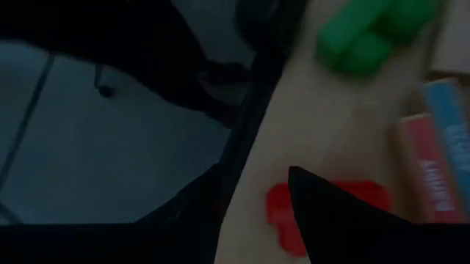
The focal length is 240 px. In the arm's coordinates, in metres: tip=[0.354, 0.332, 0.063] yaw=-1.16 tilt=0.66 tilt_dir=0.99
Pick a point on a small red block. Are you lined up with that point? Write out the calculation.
Small red block: at (278, 213)
Where the gripper would land if it went straight down: (288, 173)
Offset right in the image ≈ 0.000 m
Offset up in the image ≈ -0.023 m
Image right, in the arm's axes = (cos(yaw), sin(yaw)) = (cos(-1.16), sin(-1.16)) = (0.399, -0.917)
Image up, in the arm's axes = (-sin(yaw), cos(yaw)) = (0.917, 0.399)
Move = offset right · image right + offset up · image up = 0.000 · (0.399, -0.917) + (-0.023) · (0.917, 0.399) = (-0.021, -0.009) m
Goal = tip + move = (0.354, 0.332) + (-0.021, -0.009) = (0.333, 0.323) m
Length of the move = √((-0.021)² + (-0.009)²) = 0.023 m
Lined up (within 0.02 m)? 0.023 ≥ 0.02, so no
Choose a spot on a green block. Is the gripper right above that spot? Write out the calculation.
Green block: at (363, 33)
Where the gripper would land if it went straight down: (288, 173)
Offset right in the image ≈ 0.052 m
Offset up in the image ≈ 0.080 m
Image right, in the arm's axes = (cos(yaw), sin(yaw)) = (cos(-1.16), sin(-1.16)) = (0.399, -0.917)
Image up, in the arm's axes = (-sin(yaw), cos(yaw)) = (0.917, 0.399)
Move = offset right · image right + offset up · image up = 0.052 · (0.399, -0.917) + 0.080 · (0.917, 0.399) = (0.094, -0.016) m
Goal = tip + move = (0.354, 0.332) + (0.094, -0.016) = (0.448, 0.316) m
Length of the move = √(0.094² + (-0.016)²) = 0.095 m
Lined up (within 0.02 m)? 0.095 ≥ 0.02, so no
